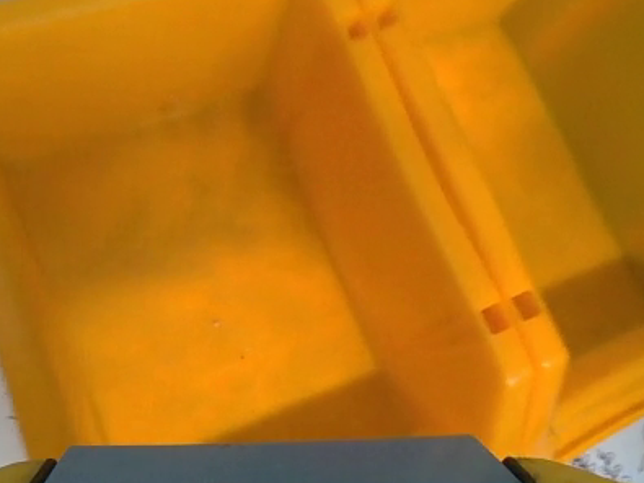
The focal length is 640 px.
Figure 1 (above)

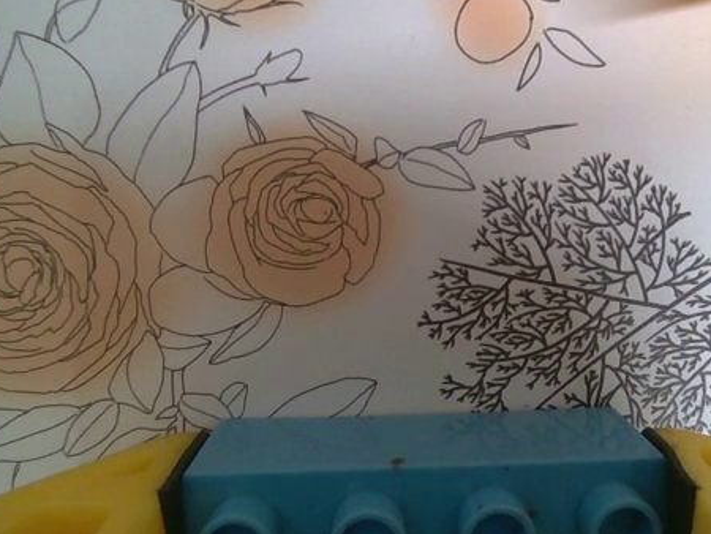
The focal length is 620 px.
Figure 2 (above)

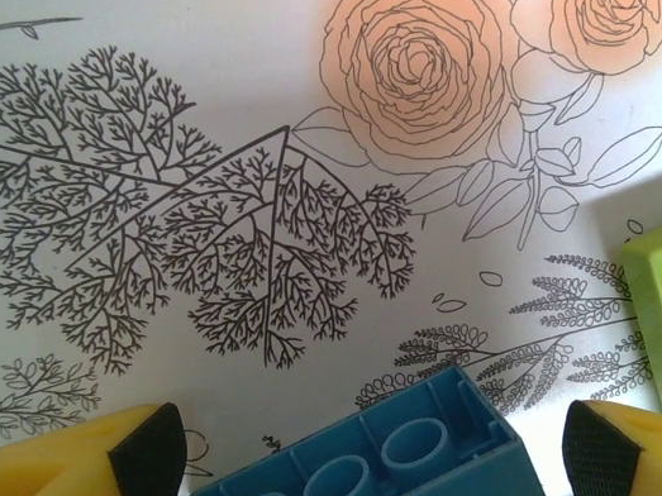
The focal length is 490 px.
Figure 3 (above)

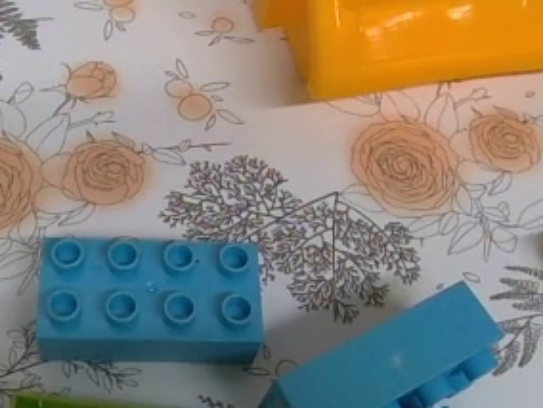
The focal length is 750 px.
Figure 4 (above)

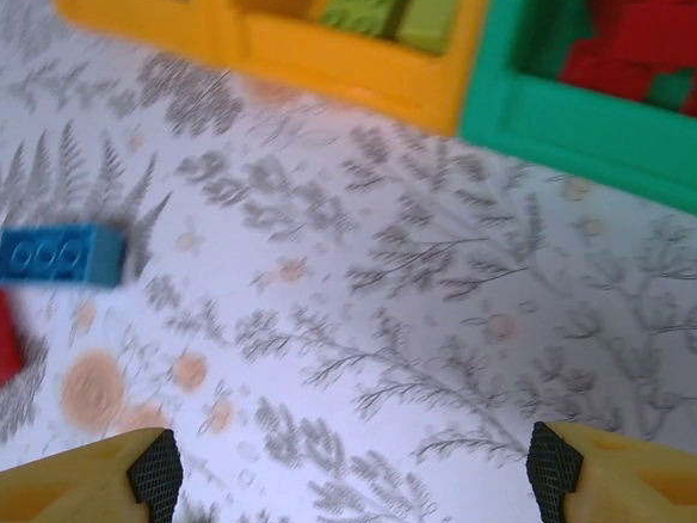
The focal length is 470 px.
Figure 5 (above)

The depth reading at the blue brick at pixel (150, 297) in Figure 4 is 208 millimeters.
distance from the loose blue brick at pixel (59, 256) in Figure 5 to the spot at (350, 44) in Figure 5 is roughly 177 millimeters
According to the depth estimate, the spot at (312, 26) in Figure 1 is 193 millimeters from the camera.
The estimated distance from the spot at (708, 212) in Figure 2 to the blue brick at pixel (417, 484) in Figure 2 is 64 millimeters.
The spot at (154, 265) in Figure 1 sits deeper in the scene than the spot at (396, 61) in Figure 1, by 41 millimeters.
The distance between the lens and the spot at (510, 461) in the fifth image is 177 millimeters.
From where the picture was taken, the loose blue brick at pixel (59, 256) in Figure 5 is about 236 millimeters away.
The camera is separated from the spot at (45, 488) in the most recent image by 69 millimeters.
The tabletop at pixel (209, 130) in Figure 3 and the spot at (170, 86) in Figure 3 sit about 10 millimeters from each other.
